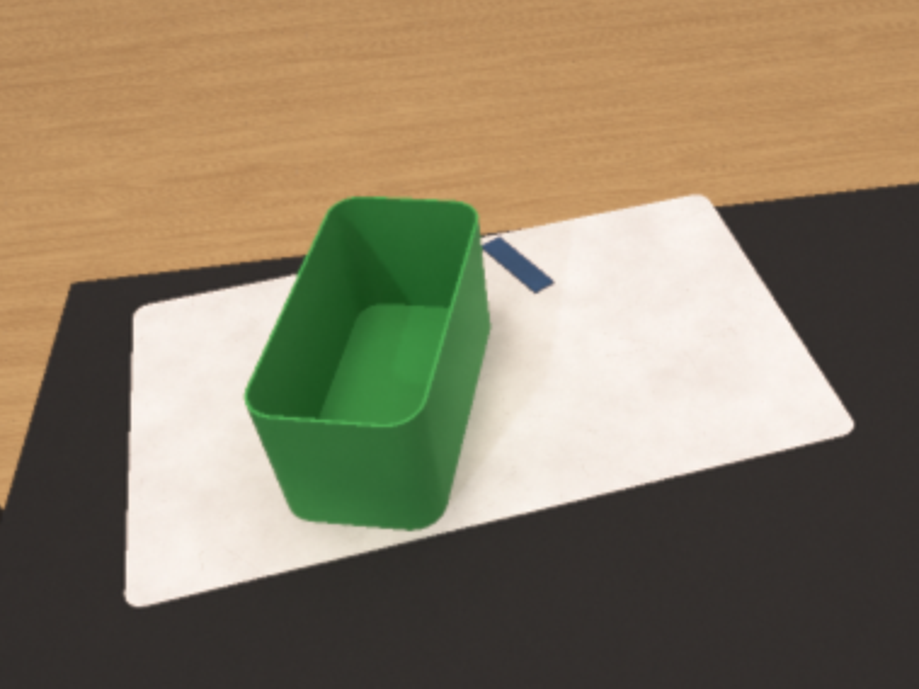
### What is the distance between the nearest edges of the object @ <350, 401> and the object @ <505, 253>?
1.9 inches

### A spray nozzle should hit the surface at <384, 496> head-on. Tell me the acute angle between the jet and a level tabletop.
0 degrees

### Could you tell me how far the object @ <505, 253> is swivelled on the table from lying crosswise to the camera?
56 degrees

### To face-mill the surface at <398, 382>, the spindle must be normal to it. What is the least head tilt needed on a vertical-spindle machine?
0 degrees

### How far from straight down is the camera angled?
46 degrees

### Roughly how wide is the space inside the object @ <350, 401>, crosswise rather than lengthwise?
4.5 inches

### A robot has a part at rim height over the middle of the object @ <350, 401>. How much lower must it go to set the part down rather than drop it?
4.4 inches

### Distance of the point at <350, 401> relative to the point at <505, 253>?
8.4 inches

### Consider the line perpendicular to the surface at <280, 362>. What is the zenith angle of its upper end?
90 degrees

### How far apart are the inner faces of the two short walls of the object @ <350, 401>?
8.9 inches

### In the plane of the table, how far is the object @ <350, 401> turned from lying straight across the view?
79 degrees

